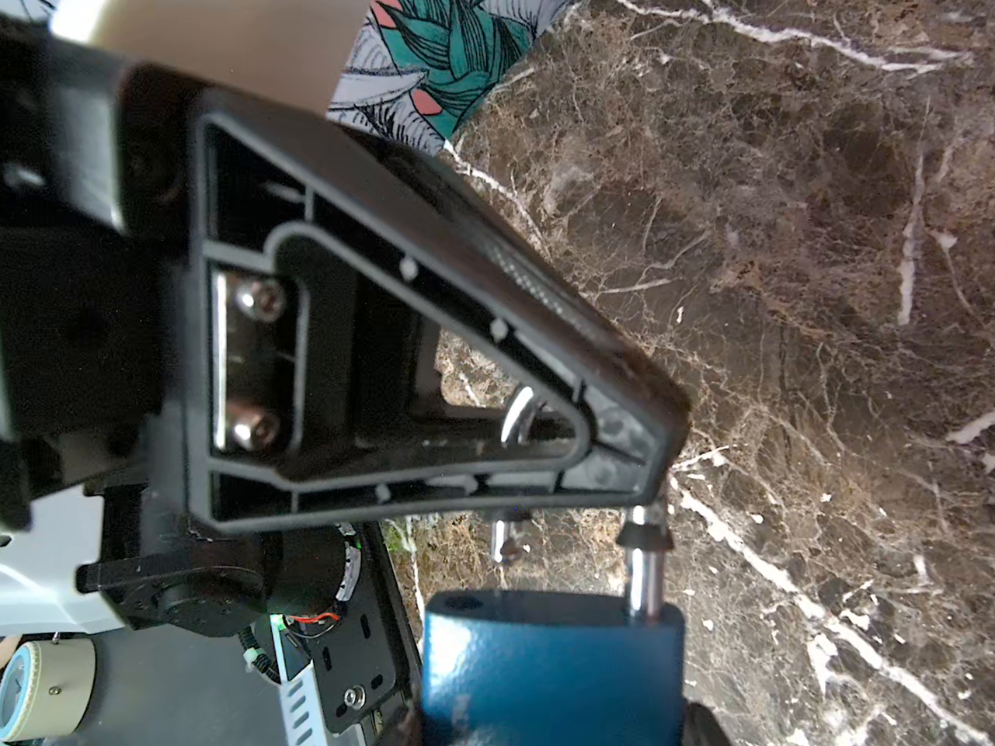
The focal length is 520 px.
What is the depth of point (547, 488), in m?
0.090
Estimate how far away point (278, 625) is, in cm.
40.1
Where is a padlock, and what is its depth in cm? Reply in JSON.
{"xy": [552, 674], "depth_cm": 8.3}
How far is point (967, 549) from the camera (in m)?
0.212
